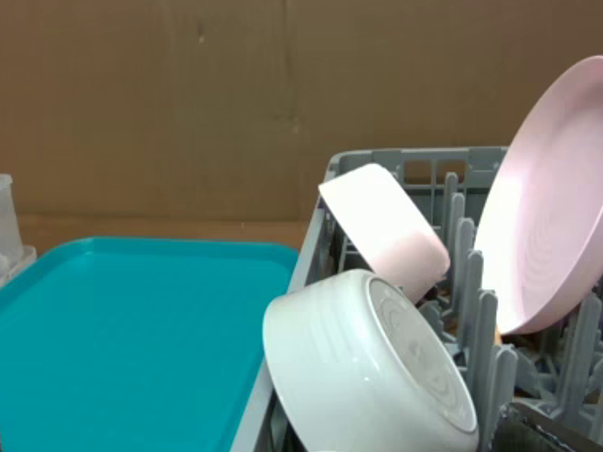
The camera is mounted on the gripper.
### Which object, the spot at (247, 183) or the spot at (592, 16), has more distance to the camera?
That would be the spot at (247, 183).

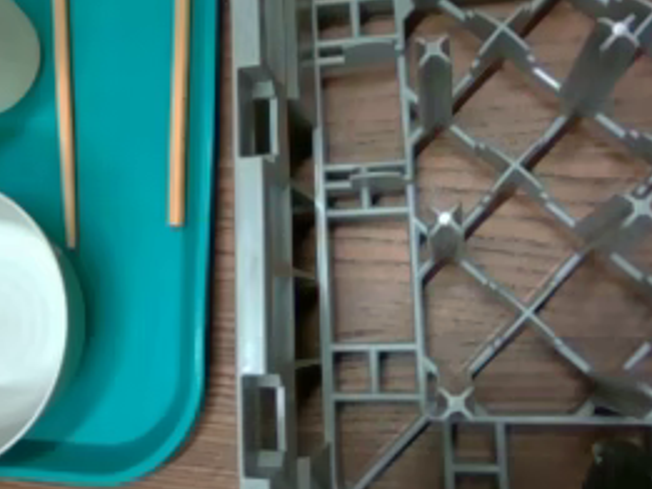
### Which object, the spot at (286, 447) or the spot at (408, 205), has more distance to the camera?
That would be the spot at (408, 205).

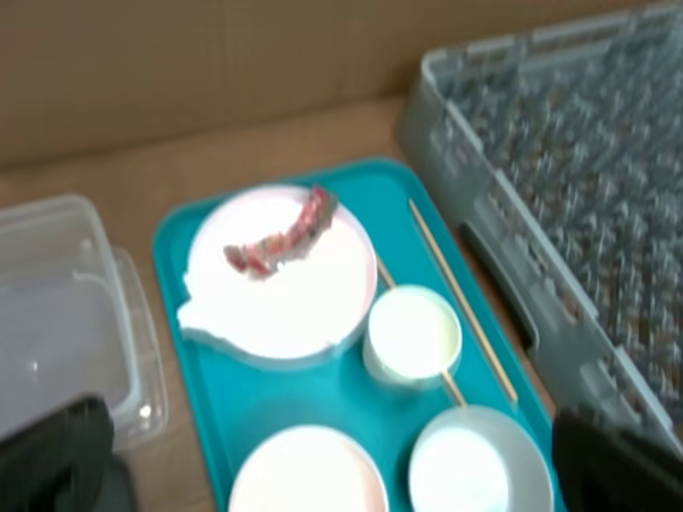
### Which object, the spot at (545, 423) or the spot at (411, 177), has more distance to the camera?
That would be the spot at (411, 177).

